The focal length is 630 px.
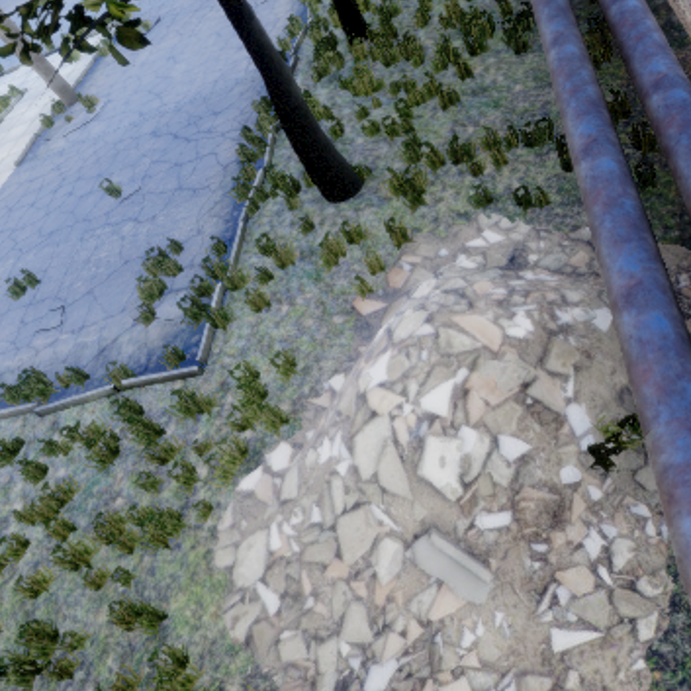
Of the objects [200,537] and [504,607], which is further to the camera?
[200,537]

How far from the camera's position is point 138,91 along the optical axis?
59.5 feet

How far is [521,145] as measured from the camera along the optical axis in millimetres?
9047

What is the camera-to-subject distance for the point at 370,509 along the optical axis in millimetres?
6331

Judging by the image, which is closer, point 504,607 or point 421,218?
point 504,607

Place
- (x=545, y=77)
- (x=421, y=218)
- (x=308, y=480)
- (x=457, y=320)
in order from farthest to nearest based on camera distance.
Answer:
(x=545, y=77)
(x=421, y=218)
(x=308, y=480)
(x=457, y=320)

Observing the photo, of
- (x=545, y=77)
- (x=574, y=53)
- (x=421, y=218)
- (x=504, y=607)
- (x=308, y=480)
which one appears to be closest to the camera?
(x=504, y=607)

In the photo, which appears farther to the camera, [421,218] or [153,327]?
[153,327]

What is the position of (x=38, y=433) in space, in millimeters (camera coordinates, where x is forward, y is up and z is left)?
(10291, -1235, 4512)

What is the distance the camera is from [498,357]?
19.5ft

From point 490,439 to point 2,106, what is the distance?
76.1 ft

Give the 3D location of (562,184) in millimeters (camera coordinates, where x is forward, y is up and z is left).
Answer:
(8170, 2232, -3029)

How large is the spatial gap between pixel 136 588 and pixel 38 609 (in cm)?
138

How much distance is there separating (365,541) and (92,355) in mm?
6502

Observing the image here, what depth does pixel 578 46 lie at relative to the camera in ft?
25.5

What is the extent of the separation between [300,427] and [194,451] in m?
1.39

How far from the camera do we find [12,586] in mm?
8619

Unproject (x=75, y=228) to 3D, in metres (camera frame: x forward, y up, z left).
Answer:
(14.23, 2.64, 5.75)

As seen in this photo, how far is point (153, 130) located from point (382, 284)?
9.95 meters

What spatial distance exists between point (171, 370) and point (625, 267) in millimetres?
6522

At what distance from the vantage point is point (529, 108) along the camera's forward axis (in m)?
9.50

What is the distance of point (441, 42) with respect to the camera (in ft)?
39.7

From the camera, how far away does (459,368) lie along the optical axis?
6.04 m
